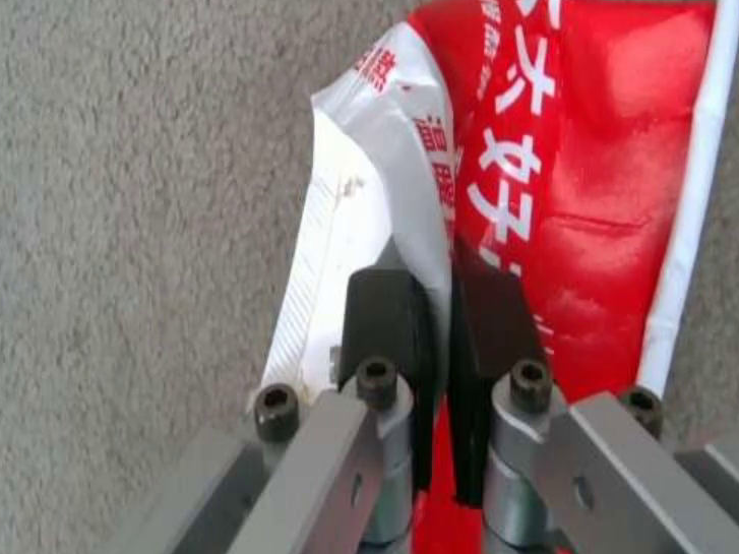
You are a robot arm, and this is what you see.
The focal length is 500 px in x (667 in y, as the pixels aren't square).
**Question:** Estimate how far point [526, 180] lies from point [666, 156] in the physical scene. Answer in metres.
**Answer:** ~0.033 metres.

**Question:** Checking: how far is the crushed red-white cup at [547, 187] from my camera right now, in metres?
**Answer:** ~0.126 metres.

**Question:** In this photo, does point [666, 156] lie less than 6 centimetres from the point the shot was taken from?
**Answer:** No.

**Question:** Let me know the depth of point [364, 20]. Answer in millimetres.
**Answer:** ~150 millimetres.

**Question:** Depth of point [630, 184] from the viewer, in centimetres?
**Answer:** ~12.1 centimetres.

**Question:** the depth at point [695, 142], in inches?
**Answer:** ~4.5 inches.

